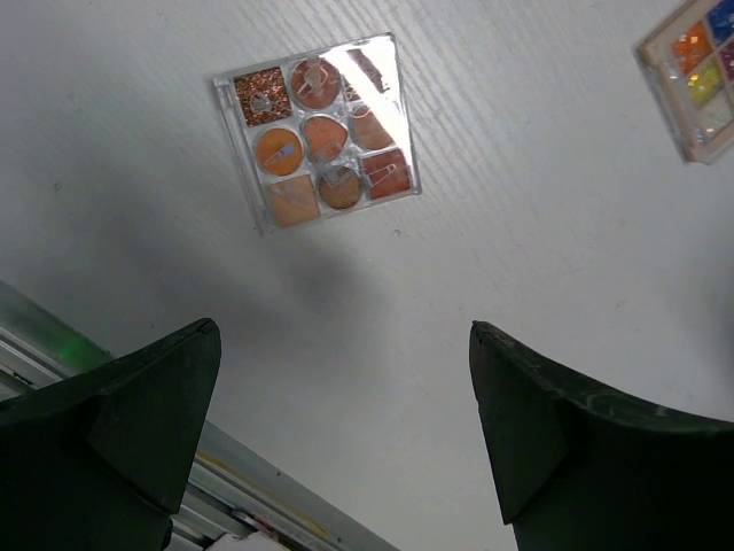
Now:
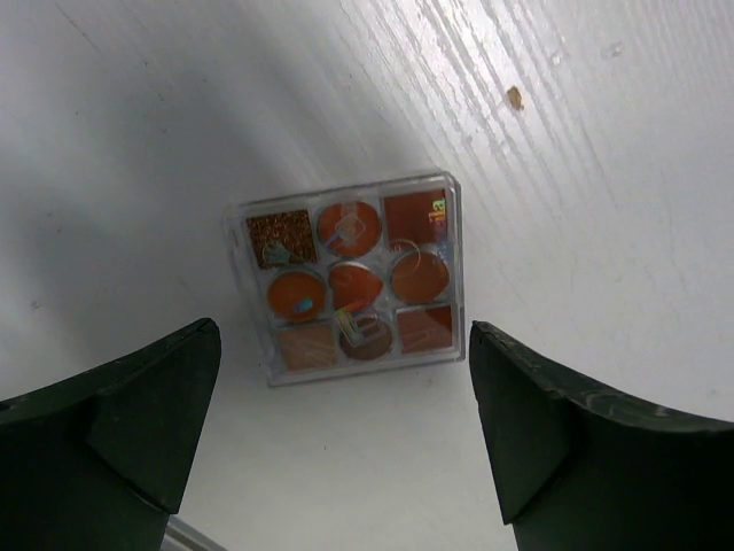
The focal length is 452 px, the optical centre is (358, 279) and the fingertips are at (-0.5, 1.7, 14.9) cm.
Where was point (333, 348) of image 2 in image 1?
[314, 198]
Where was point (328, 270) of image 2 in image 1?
[303, 121]
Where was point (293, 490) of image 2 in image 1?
[296, 356]
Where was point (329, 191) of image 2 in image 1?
[298, 54]
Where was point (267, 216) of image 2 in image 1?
[249, 74]
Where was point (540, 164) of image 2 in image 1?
[450, 25]
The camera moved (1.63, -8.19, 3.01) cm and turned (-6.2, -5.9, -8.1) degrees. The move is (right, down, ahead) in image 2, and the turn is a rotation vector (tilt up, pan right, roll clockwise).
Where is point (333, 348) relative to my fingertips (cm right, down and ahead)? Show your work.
Match in image 1: (314, 198)
Lens distortion: small
Corrected for the turn = (314, 198) rotated by (6.2, 5.9, 8.1) degrees = (376, 145)
Parallax in y = 145 - 348 = -203 px
Pixels from centre = 145 - 279 = -134 px
Depth = (focal length · move down - pixels from centre · move ahead) / parallax = (452 · (-8.19) - (-134) · 3.01) / (-203) = (-3701.88 - (-403.34)) / (-203) = -3298.54 / (-203) = 16.2 cm
Right of the camera = (x - centre x) · depth / focal length = (333 - 358) · 16.2 / 452 = -0.9 cm
Down from the camera = (y - centre y) · depth / focal length = (348 - 279) · 16.2 / 452 = 2.5 cm
Offset = (right, down, depth) - fingertips = (-0.9, 2.5, 16.2) - (-0.5, 1.7, 14.9) = (-0.4, 0.8, 1.3) cm
If I closed now, would that point be between the fingertips? maybe
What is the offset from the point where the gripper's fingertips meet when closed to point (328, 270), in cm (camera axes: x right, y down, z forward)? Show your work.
Match in image 1: (303, 121)
Lens distortion: small
Corrected for the turn = (303, 121) rotated by (6.2, 5.9, 8.1) degrees = (375, 62)
Parallax in y = 62 - 270 = -208 px
Pixels from centre = 62 - 279 = -217 px
Depth = (focal length · move down - pixels from centre · move ahead) / parallax = (452 · (-8.19) - (-217) · 3.01) / (-208) = (-3701.88 - (-653.17)) / (-208) = -3048.71 / (-208) = 14.7 cm
Right of the camera = (x - centre x) · depth / focal length = (328 - 358) · 14.7 / 452 = -1.0 cm
Down from the camera = (y - centre y) · depth / focal length = (270 - 279) · 14.7 / 452 = -0.3 cm
Offset = (right, down, depth) - fingertips = (-1.0, -0.3, 14.7) - (-0.5, 1.7, 14.9) = (-0.5, -2.0, -0.2) cm
If I closed now, would that point be between the fingertips? maybe
